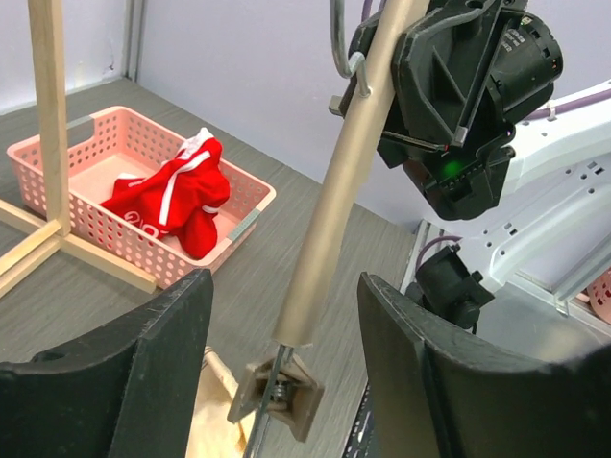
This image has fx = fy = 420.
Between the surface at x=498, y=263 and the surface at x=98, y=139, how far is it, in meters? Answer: 0.589
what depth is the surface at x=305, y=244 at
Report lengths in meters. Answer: 0.149
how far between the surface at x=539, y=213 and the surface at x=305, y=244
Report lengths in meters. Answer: 0.423
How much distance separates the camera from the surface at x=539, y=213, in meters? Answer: 0.478
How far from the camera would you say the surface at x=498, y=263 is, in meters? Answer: 0.490
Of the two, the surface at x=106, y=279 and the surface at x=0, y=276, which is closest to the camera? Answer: surface at x=0, y=276
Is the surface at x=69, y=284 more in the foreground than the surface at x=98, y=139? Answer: Yes
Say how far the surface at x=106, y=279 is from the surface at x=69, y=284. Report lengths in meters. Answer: 0.041
